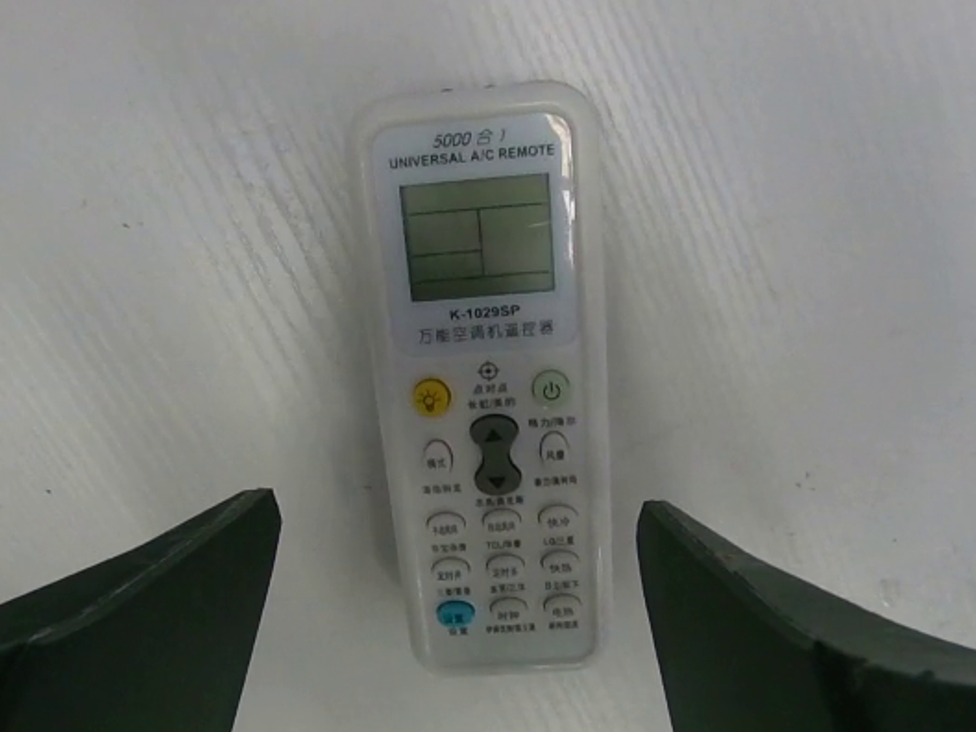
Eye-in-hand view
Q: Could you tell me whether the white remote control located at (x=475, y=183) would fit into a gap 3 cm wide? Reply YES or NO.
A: NO
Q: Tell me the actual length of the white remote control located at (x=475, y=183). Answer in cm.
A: 12.7 cm
